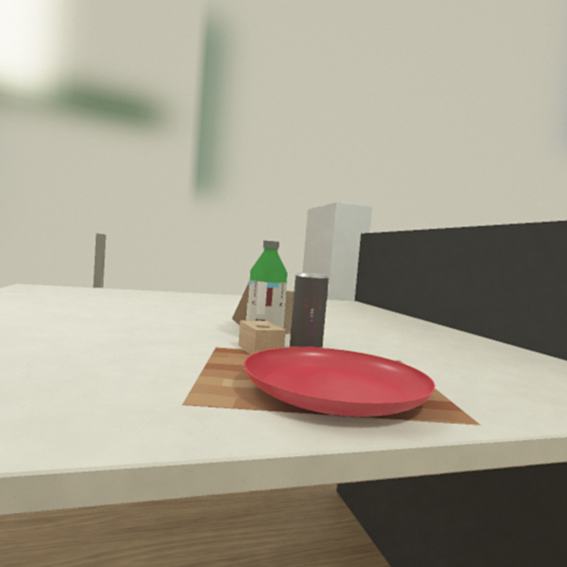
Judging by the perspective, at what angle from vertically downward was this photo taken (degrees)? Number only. 86
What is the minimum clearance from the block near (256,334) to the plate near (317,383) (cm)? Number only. 5
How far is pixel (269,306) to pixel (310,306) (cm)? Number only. 12
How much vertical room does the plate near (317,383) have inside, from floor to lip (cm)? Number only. 2
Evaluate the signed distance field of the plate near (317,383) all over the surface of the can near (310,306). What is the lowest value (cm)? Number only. 2
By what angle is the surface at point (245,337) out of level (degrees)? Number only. 90
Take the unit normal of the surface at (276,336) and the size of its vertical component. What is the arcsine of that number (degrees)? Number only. 0
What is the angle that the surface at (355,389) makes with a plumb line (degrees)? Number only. 90
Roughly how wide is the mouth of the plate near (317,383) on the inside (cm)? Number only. 22
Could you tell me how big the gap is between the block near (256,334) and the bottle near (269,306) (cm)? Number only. 1
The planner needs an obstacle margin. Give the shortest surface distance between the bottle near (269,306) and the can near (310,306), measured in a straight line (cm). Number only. 7
